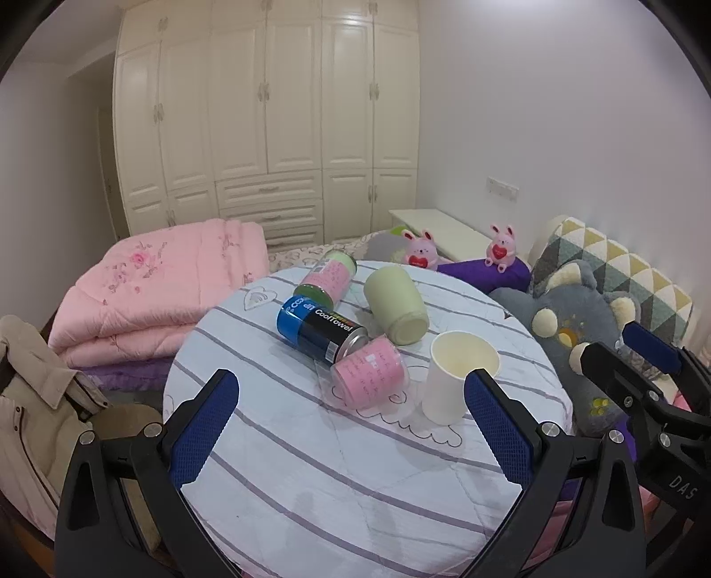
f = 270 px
When shrinking the frame from the right edge only, which survives the crop longest, the grey plush toy at (571, 315) or the white paper cup at (457, 354)?
the white paper cup
Which side edge of the frame is the grey plush toy at (571, 315) closest to: left or right?
right
Suppose we store range-from-camera for the pink cup at (373, 372) and the grey plush toy at (571, 315). Which gets the maximum of the two ranges, the pink cup at (373, 372) or the grey plush toy at (571, 315)?
the grey plush toy
